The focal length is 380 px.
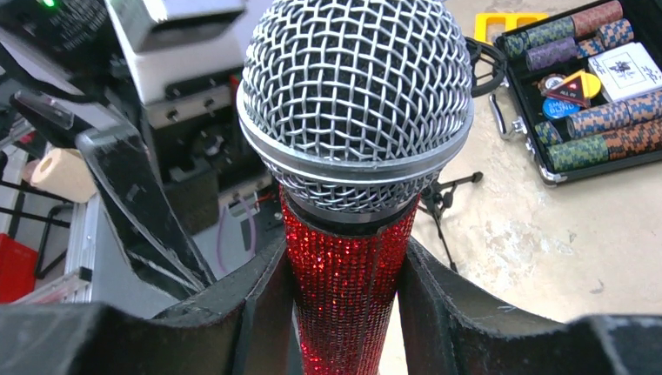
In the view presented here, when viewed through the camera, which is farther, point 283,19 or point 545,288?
point 545,288

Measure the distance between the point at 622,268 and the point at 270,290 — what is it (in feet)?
1.698

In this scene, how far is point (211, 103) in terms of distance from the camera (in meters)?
0.200

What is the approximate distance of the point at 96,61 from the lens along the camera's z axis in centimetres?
20.6

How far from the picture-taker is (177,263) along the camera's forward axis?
185 millimetres

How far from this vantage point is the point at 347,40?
65mm

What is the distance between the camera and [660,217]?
44.5cm

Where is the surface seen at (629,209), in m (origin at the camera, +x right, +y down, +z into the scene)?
(0.387, 0.028, 0.465)

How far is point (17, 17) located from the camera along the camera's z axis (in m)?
0.181

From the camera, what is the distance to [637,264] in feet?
1.423

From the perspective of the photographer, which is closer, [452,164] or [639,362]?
[639,362]

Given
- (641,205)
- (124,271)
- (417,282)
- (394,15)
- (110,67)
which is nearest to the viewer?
(394,15)

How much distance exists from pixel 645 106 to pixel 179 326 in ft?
2.048

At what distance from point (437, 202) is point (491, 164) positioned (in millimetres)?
136

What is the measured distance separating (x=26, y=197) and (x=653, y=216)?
3.410 metres

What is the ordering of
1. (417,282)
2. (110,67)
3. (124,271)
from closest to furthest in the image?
(417,282), (110,67), (124,271)

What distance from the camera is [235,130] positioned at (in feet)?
0.730

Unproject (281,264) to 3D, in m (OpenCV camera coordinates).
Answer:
(-0.013, 0.021, 0.102)

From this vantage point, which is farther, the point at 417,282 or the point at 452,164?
the point at 452,164

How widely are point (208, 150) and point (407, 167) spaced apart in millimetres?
173

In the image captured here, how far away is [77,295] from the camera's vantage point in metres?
0.821

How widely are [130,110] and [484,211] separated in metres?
0.481

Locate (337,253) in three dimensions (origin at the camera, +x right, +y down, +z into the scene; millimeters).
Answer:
(2, 17, 95)
